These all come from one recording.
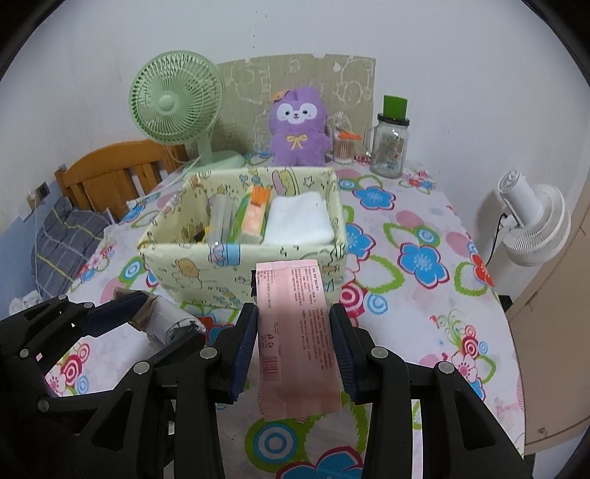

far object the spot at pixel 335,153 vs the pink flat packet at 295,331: The spot at pixel 335,153.
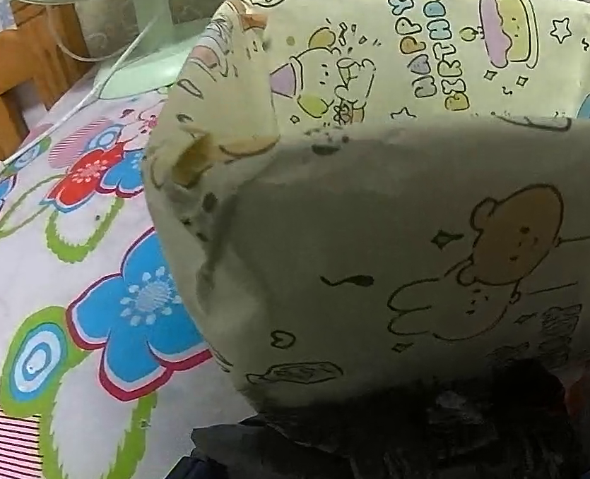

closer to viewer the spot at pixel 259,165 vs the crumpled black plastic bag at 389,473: The spot at pixel 259,165.
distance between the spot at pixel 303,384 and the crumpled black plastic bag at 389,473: 3.0cm.
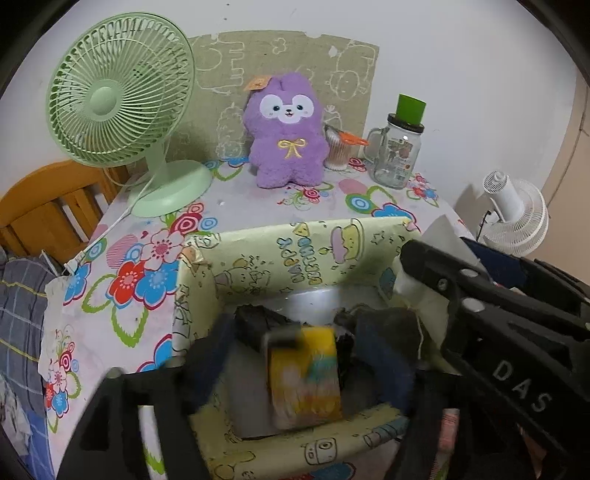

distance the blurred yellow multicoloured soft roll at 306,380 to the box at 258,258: 9.8cm.
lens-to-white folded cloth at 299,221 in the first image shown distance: 21.1cm.
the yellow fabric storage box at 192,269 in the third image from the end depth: 18.7cm.
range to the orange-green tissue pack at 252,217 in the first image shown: 20.9cm.
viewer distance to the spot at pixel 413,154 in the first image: 53.3cm.
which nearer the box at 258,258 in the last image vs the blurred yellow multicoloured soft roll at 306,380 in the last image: The blurred yellow multicoloured soft roll.
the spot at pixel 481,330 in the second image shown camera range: 9.1cm.
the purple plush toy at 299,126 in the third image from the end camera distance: 44.1cm.
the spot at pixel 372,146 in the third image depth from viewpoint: 39.2cm.
